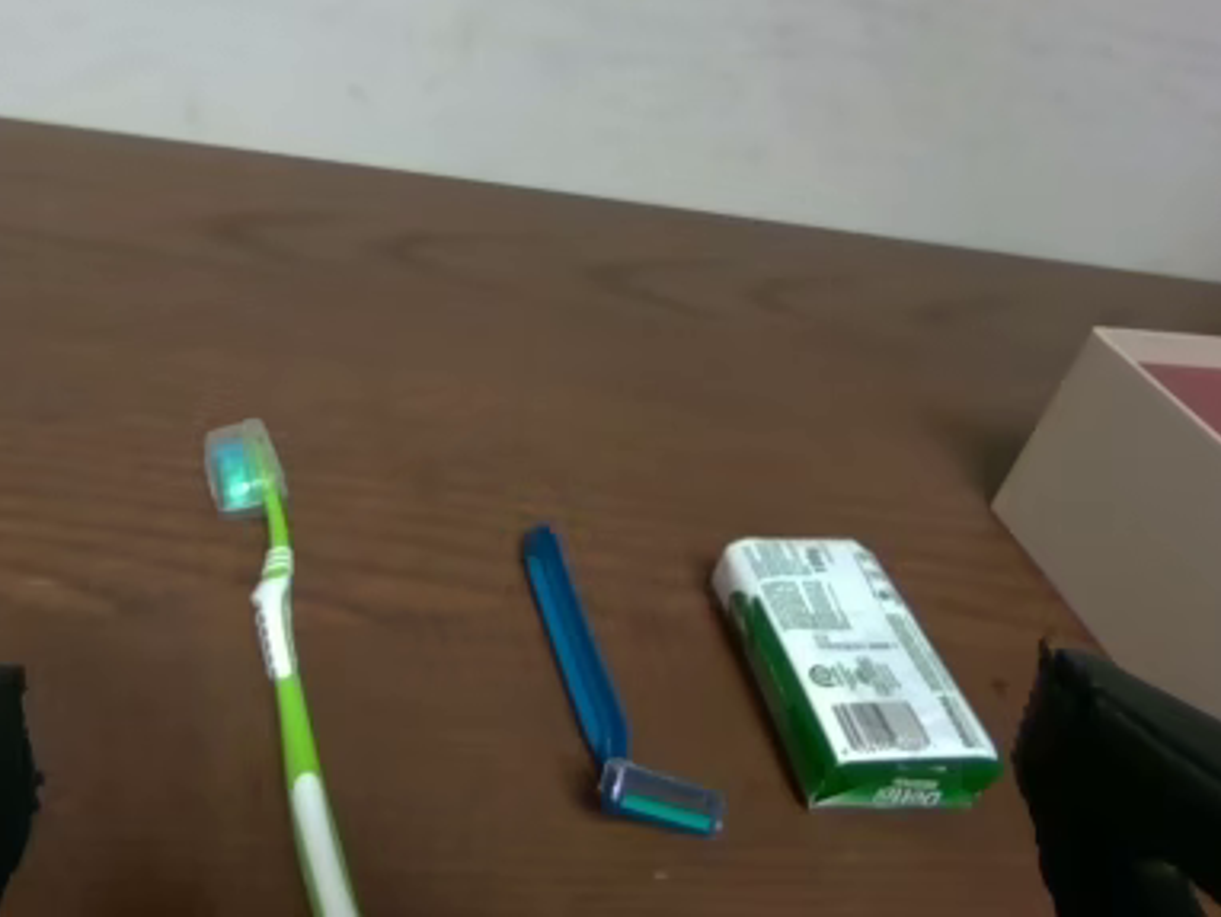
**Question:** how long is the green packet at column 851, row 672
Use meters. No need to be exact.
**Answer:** 0.09m

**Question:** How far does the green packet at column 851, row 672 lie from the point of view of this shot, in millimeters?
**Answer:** 304mm

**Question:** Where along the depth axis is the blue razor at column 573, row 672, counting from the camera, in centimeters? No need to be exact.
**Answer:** 31cm

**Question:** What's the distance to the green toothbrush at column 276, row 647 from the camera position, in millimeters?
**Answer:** 294mm

